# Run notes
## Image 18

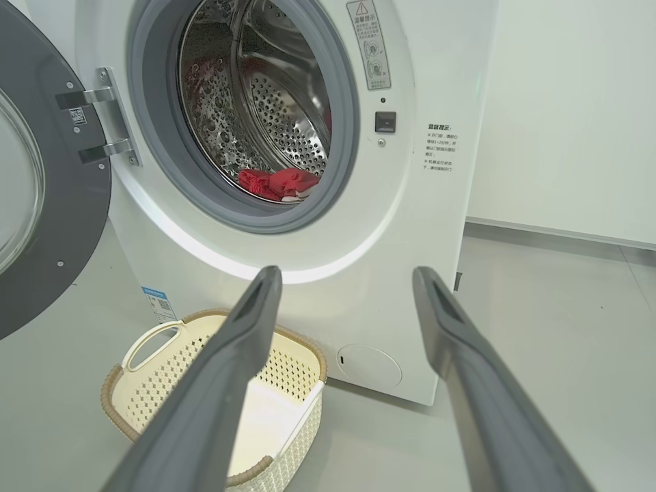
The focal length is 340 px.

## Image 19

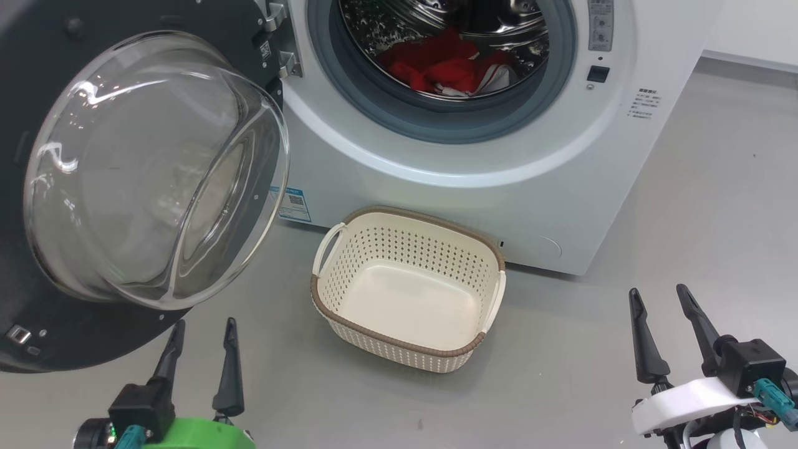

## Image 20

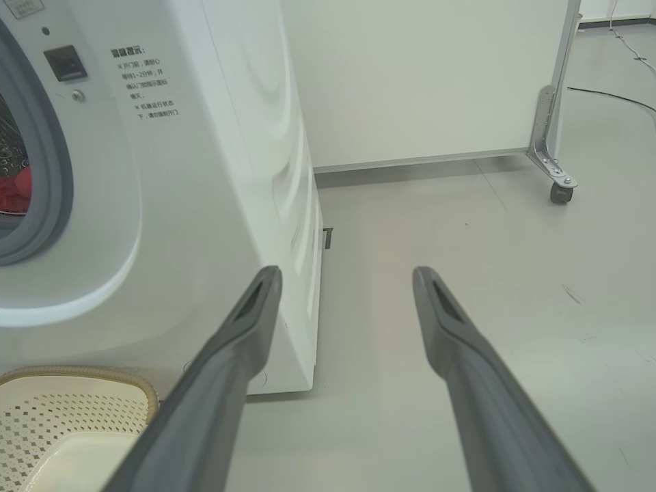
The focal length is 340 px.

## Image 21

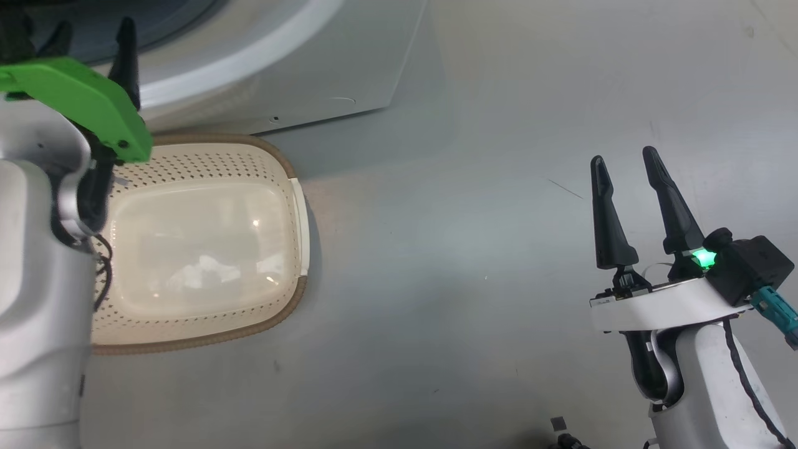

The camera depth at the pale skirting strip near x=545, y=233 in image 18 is 88 cm.
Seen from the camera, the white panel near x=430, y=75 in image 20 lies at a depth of 72 cm.
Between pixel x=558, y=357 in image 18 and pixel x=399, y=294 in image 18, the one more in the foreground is pixel x=399, y=294 in image 18.
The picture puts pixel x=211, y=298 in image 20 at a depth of 33 cm.
